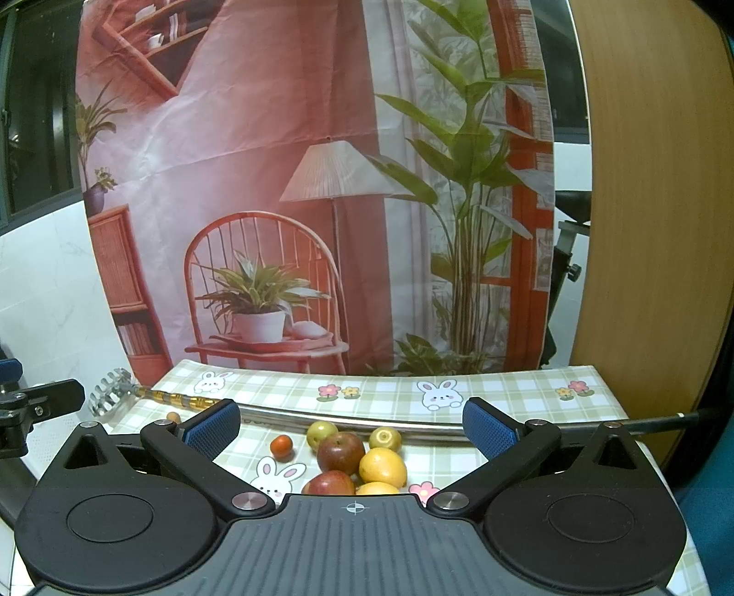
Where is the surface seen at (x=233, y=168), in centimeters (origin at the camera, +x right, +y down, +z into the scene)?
(-26.8, -34.3, 68.7)

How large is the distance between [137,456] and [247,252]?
0.749m

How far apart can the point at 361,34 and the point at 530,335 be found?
802 mm

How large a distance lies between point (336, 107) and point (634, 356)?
29.70 inches

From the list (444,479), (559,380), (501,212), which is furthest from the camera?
(501,212)

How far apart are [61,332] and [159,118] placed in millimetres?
1046

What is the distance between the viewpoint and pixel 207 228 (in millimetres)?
753

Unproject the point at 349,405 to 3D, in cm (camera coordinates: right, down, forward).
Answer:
(-0.4, 14.7, 58.3)

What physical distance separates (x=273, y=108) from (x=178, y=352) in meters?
0.710

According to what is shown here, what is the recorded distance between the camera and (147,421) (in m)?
0.561

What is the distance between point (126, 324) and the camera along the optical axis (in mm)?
888

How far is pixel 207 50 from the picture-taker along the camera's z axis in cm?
55.9

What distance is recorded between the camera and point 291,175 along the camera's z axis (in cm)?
68.6

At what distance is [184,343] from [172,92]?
68.8 cm

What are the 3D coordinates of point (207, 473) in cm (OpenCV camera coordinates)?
(-3.2, 3.3, 6.5)

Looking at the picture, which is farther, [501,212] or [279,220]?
[279,220]

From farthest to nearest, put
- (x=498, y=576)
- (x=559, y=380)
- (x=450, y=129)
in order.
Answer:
(x=450, y=129), (x=559, y=380), (x=498, y=576)

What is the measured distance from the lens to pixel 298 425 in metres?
0.525

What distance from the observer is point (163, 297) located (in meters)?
0.843

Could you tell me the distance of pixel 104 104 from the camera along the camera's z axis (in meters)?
0.613

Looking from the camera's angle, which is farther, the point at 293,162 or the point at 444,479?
the point at 293,162

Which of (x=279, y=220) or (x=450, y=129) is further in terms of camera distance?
(x=279, y=220)

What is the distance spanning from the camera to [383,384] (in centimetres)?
63.2
